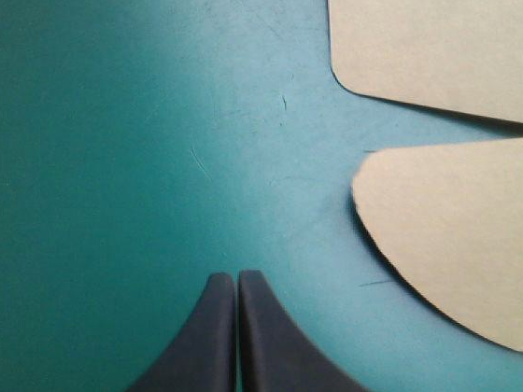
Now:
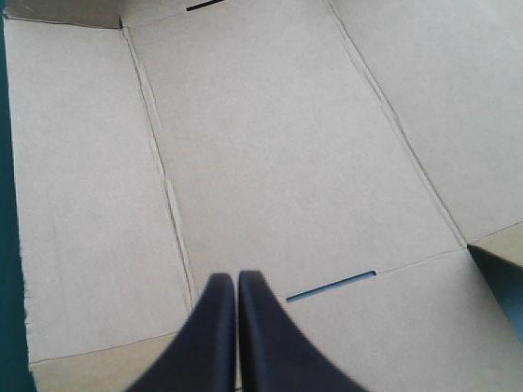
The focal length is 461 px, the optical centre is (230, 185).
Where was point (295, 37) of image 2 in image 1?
out of view
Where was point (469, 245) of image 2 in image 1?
out of view
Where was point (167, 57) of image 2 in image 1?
out of view
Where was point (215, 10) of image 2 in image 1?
out of view
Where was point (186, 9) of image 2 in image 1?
out of view
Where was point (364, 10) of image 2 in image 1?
out of view
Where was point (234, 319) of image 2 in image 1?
on the gripper
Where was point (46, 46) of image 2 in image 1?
out of view
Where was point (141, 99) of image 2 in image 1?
out of view
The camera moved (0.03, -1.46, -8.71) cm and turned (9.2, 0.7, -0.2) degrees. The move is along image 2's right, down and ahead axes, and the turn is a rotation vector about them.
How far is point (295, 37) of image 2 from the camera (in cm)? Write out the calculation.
In image 1: out of view, so can't triangulate
Depth by eye ~ 38.0 cm
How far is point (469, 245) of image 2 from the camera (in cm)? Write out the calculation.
In image 1: out of view, so can't triangulate
Depth by eye ~ 28.6 cm
